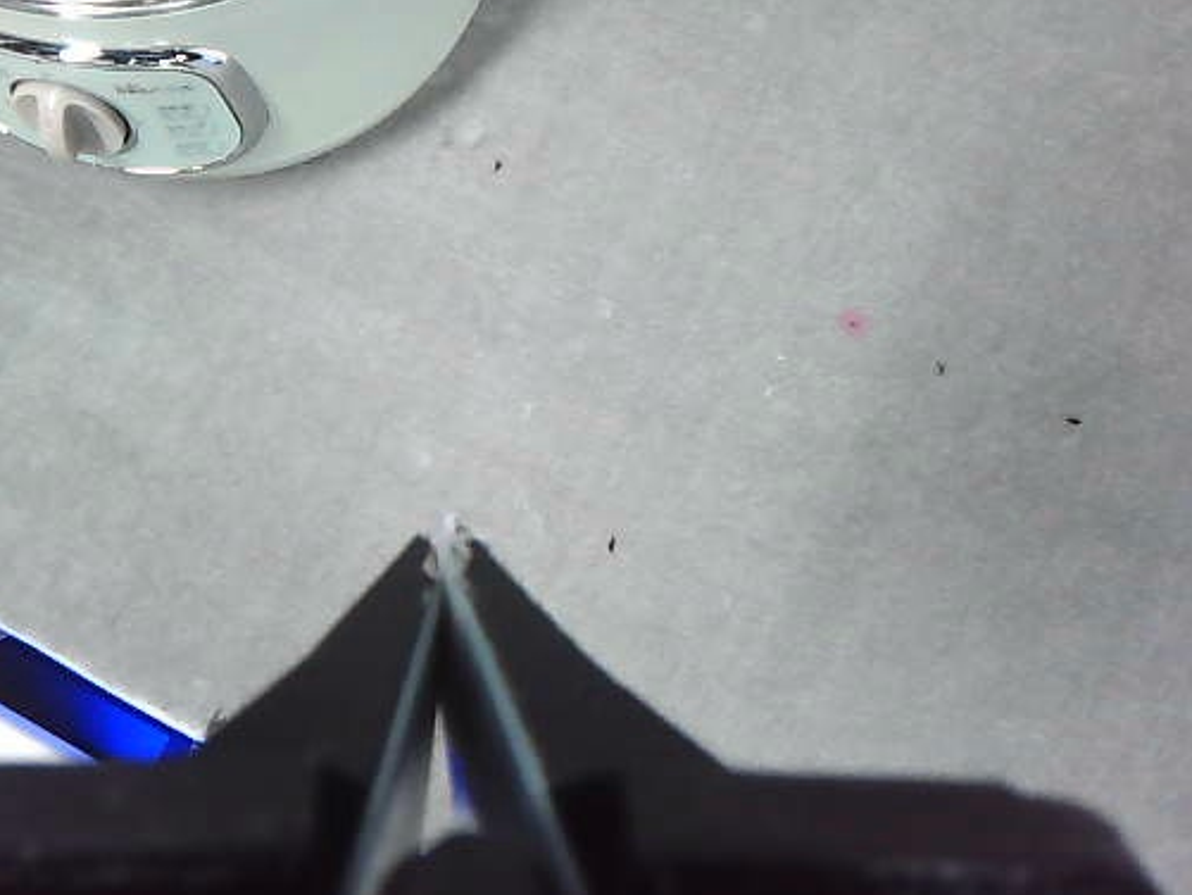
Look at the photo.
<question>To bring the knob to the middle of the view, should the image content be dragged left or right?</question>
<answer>Right</answer>
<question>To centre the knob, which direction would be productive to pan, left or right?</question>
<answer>Left</answer>
